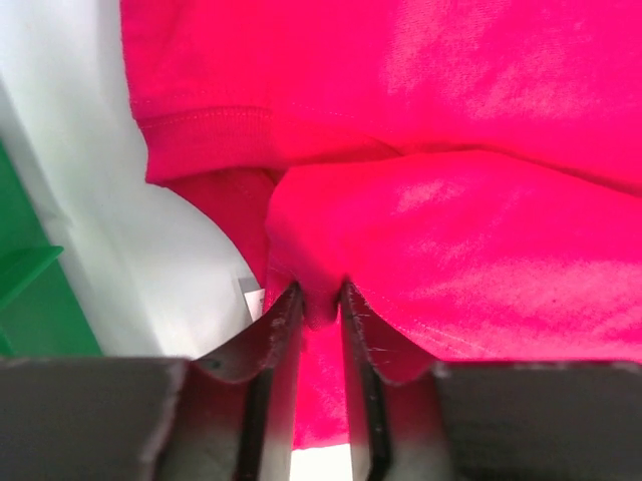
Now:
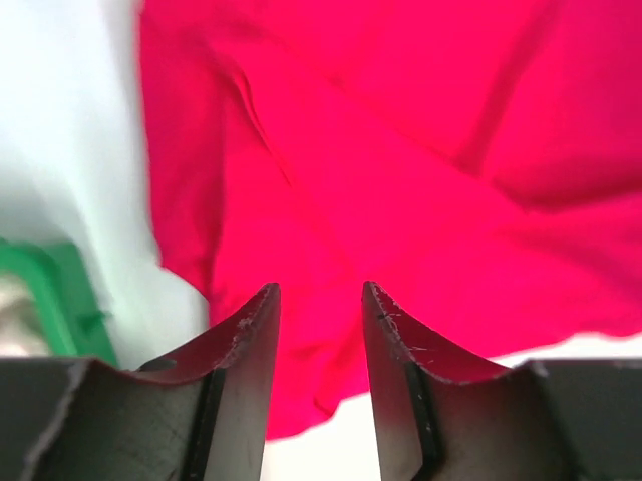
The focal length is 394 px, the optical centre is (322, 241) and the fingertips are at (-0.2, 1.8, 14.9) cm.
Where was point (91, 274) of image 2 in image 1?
[28, 176]
